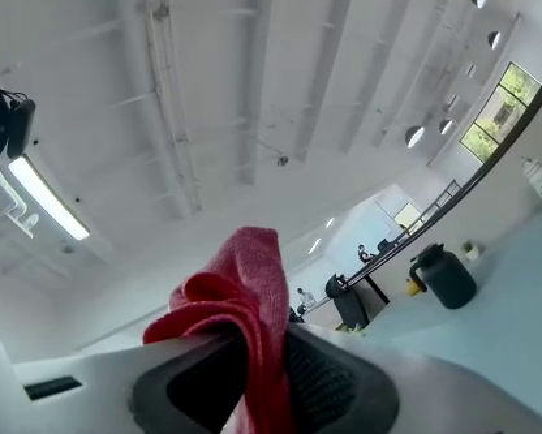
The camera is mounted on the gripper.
nearer of the point at (344, 99) and the cloth at (252, 332): cloth at (252, 332)
the kettle at (446, 274) vs the point at (328, 106) farther: point at (328, 106)
farthest of the point at (156, 160) and the point at (352, 179): point at (352, 179)
viewer distance to the point at (292, 95) (feet): 10.0
distance from the point at (328, 106) to the cloth at (252, 332) (feet): 14.1
